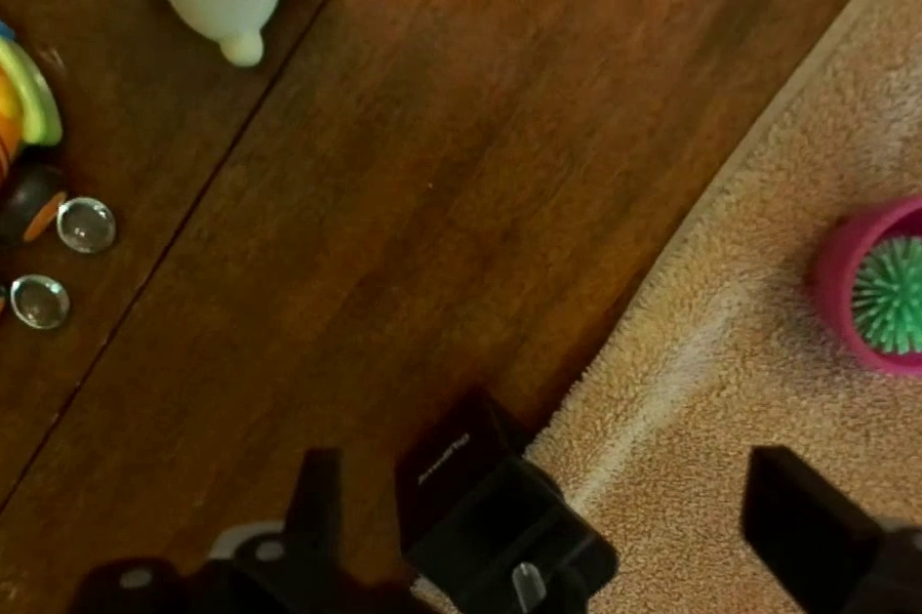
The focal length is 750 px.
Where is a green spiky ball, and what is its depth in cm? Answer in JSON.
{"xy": [909, 293], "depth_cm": 23.8}
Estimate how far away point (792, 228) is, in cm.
26.4
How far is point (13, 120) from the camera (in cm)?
21.4
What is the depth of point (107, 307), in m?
0.266
